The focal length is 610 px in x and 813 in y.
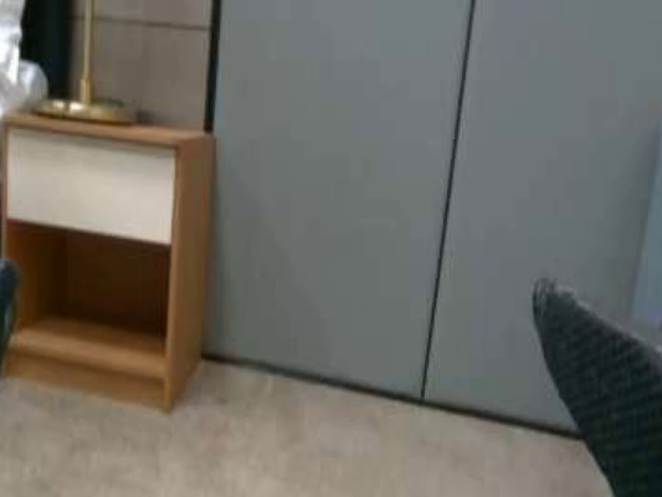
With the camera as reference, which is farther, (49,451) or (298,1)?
(298,1)

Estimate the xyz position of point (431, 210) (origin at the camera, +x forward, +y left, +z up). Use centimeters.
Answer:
(143.5, -22.0, 6.0)

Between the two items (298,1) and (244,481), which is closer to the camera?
(244,481)

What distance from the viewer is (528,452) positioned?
1355mm

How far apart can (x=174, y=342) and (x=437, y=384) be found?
641mm

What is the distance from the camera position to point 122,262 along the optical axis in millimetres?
1433

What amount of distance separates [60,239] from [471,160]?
0.962 m

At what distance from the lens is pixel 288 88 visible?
4.647 ft

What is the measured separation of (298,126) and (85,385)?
2.134ft

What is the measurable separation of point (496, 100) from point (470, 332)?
391 millimetres

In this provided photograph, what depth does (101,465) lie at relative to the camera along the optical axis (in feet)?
3.295

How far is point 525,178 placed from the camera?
1416 millimetres

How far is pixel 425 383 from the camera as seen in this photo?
149.0cm

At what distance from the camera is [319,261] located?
1465mm

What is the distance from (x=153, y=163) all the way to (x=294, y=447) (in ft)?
1.641

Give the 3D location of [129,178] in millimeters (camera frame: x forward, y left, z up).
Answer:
(1141, 388, 102)

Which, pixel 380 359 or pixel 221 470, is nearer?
pixel 221 470

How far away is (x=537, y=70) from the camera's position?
139.0 centimetres

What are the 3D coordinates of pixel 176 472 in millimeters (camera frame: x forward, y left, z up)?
(1037, 272, -299)

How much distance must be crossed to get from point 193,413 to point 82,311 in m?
0.405

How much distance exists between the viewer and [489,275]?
144.4cm
